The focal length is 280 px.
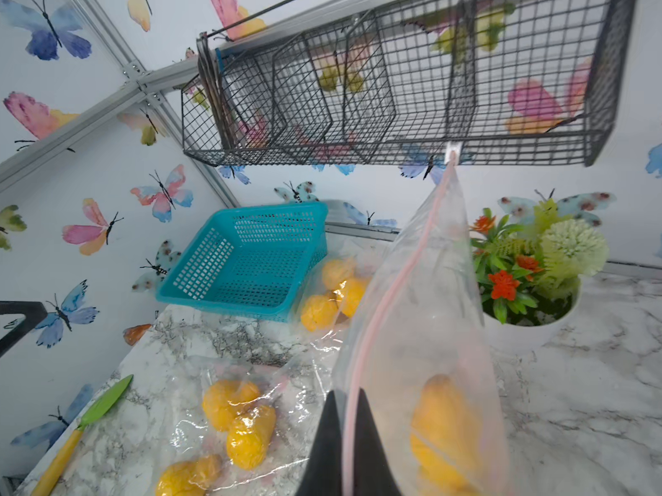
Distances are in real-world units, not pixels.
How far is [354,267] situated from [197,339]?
1.241ft

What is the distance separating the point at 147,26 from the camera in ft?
1.822

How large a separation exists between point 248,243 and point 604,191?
2.352 feet

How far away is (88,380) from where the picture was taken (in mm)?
672

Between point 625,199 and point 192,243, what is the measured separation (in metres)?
0.799

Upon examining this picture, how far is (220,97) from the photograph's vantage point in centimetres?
41.8

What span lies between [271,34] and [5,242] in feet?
2.006

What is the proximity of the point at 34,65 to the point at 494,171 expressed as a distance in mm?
847

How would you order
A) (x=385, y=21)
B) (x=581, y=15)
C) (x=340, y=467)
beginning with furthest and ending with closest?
1. (x=385, y=21)
2. (x=581, y=15)
3. (x=340, y=467)

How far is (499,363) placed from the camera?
1.315 ft

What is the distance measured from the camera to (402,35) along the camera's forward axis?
1.145ft

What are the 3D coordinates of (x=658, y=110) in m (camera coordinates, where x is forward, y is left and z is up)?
(0.294, -0.355, 0.139)

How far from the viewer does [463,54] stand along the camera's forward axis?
321 mm

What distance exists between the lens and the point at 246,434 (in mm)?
398

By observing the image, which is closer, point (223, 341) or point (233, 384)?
point (233, 384)

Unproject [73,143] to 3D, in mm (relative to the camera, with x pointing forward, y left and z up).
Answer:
(575, 517, 196)

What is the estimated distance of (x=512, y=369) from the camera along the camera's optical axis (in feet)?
1.283

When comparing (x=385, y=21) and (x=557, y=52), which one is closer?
(x=557, y=52)

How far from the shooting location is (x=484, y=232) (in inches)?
12.93

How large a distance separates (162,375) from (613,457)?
0.731 meters

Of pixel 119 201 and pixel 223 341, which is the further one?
pixel 119 201

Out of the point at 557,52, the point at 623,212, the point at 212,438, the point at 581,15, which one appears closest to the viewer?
the point at 581,15

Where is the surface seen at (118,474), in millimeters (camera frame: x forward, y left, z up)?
(500, 369, -367)
